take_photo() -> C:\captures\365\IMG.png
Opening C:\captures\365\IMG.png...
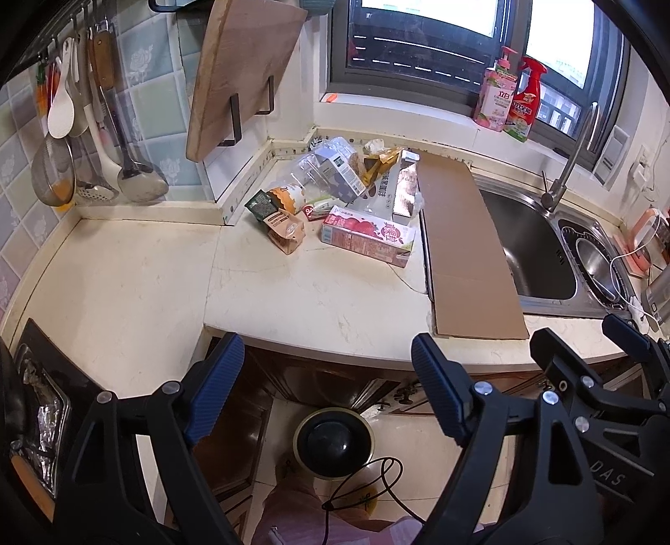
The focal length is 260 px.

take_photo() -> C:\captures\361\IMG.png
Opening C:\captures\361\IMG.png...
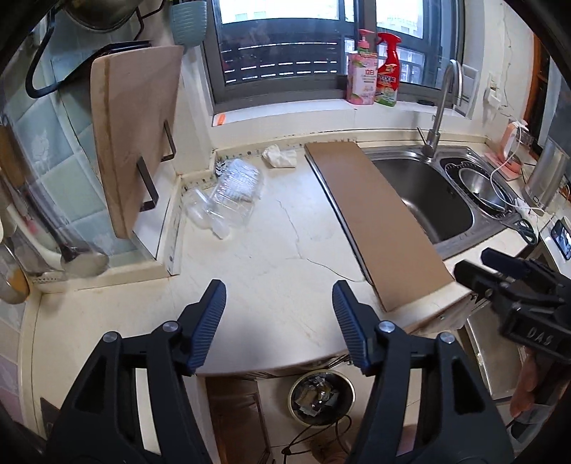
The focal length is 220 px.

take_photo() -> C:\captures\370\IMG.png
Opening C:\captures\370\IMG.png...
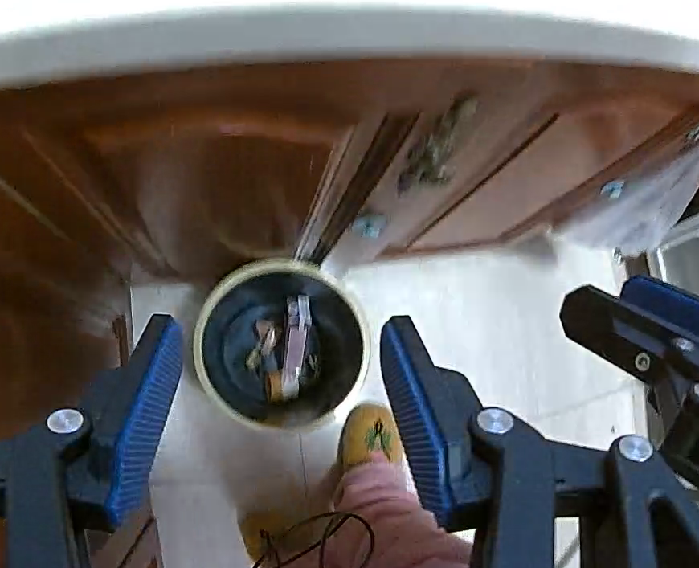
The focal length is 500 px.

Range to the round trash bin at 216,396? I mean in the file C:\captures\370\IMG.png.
Approx. 70.3 centimeters
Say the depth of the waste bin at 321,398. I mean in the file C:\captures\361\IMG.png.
Approx. 70.9 centimeters
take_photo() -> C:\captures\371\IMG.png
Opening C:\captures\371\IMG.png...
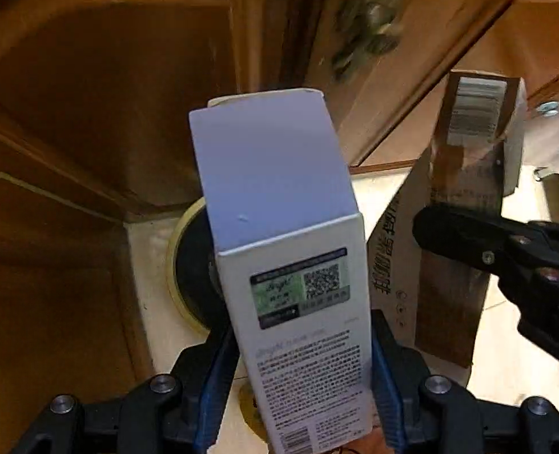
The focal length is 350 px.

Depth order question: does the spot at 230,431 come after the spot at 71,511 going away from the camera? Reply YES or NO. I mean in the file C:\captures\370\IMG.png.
YES
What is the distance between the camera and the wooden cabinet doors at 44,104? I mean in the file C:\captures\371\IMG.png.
Approx. 19.3 centimeters
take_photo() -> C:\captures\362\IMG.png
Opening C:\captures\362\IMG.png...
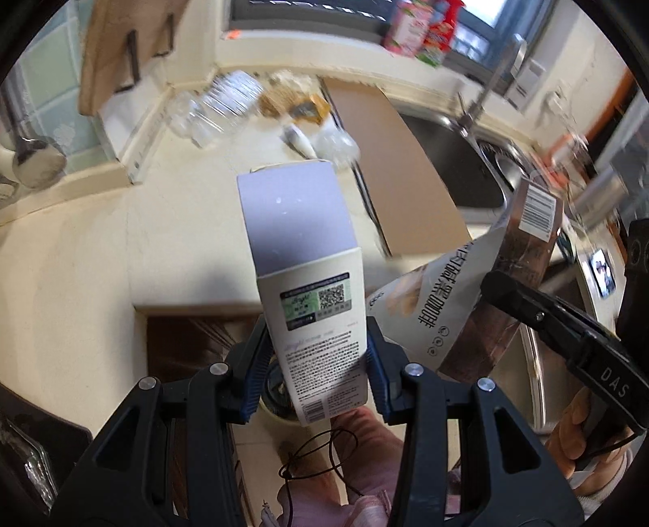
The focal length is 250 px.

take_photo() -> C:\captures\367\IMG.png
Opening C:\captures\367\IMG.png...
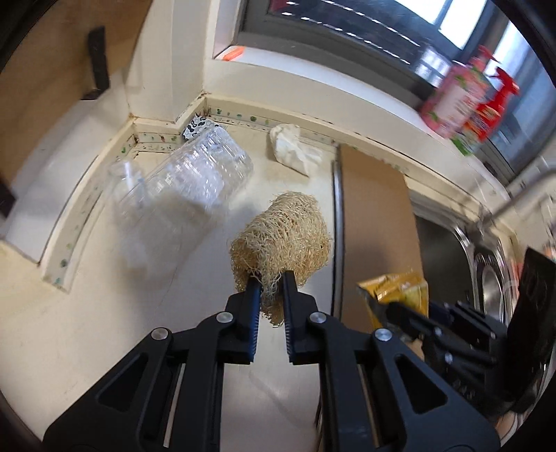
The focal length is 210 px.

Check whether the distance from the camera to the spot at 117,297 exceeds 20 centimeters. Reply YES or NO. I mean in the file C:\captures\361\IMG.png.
YES
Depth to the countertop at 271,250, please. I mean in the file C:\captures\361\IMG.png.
Approx. 40.2 centimeters
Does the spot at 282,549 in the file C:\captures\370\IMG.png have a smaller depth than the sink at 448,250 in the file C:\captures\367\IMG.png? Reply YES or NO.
NO
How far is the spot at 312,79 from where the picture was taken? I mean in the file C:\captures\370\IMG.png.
Approx. 23.9 centimeters
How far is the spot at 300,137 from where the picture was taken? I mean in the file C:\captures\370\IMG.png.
Approx. 31.4 centimeters
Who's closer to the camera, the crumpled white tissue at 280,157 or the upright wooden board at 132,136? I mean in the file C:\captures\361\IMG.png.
The upright wooden board
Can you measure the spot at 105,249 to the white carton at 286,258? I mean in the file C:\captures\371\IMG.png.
Approx. 59.7 centimeters
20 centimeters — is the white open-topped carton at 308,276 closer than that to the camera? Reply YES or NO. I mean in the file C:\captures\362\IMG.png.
YES
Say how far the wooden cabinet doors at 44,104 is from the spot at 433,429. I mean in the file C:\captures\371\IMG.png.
Approx. 26.8 centimeters
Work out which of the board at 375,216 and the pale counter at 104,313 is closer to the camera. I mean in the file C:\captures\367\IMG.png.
The pale counter
